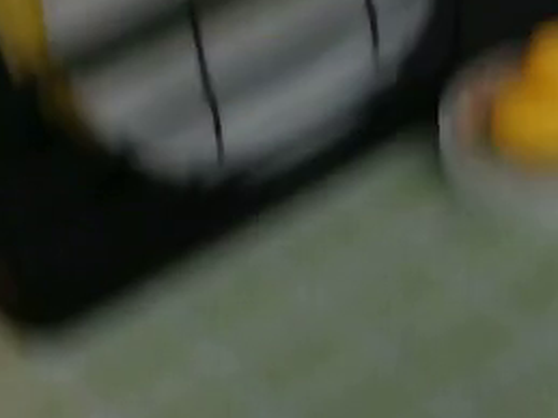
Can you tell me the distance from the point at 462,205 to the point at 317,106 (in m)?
0.077

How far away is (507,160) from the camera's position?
1.852 ft

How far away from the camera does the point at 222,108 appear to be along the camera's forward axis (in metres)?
0.556

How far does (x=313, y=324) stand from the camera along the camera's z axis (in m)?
0.532

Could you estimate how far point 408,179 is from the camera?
0.586m

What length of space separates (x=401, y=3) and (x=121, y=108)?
137 millimetres

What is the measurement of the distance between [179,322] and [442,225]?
120 mm

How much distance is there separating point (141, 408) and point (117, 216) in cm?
8.3

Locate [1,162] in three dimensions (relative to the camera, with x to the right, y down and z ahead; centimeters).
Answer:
(-11.9, -1.9, 58.1)

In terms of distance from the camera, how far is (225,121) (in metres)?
0.558

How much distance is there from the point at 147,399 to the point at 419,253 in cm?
13.0

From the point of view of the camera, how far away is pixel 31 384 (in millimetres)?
532

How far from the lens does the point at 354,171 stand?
1.940ft

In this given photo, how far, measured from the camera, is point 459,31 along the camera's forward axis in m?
0.616

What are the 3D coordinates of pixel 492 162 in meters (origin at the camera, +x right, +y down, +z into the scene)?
(0.093, -0.020, 0.565)

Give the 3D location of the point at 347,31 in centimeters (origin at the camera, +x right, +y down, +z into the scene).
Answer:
(3.0, -7.7, 57.4)

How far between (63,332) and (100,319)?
0.016 meters

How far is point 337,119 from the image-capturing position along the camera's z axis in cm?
58.6
